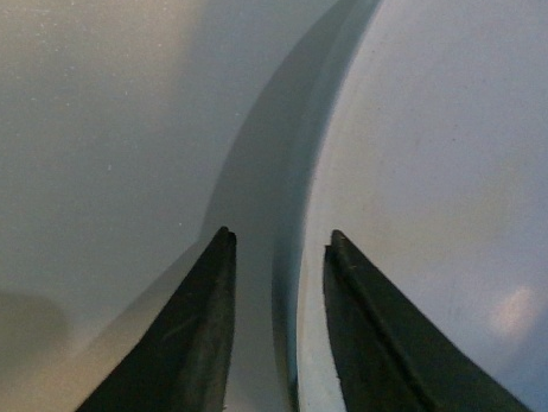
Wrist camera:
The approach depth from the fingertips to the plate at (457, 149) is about 1.3 in.
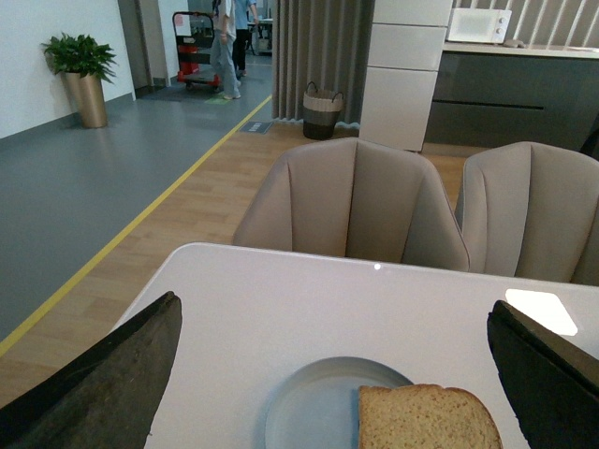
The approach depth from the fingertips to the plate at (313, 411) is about 7.8 in.
